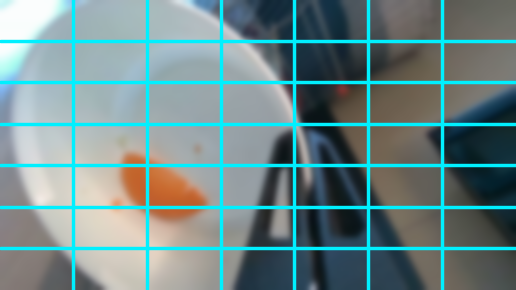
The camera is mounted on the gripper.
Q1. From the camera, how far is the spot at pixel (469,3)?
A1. 1013 mm or so.

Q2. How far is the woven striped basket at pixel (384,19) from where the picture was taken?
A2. 870 mm or so.

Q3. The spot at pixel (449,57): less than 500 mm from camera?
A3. No.

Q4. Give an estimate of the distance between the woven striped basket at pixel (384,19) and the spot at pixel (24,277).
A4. That's roughly 1034 mm.

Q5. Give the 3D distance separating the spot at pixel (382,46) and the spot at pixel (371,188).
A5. Around 424 mm, point to point.

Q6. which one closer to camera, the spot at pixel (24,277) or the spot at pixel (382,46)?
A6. The spot at pixel (24,277) is closer.

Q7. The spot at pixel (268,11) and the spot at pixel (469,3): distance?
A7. Roughly 724 mm.

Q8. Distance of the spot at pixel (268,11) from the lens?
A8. Close to 813 mm.

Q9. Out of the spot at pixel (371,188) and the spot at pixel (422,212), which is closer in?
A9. That would be the spot at pixel (422,212).

